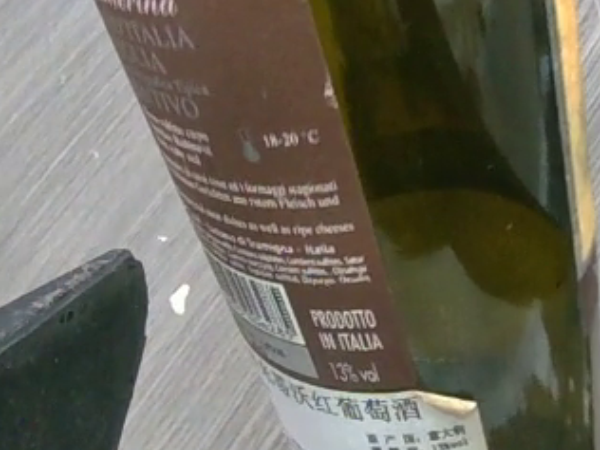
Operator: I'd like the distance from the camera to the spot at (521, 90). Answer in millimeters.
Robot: 111 mm
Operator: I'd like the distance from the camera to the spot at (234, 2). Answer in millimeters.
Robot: 99 mm
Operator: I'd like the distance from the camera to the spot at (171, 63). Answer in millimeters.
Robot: 110 mm
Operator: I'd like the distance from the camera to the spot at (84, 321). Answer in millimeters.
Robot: 126 mm
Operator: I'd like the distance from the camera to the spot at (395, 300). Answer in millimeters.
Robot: 125 mm
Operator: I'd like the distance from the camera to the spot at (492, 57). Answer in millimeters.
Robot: 106 mm
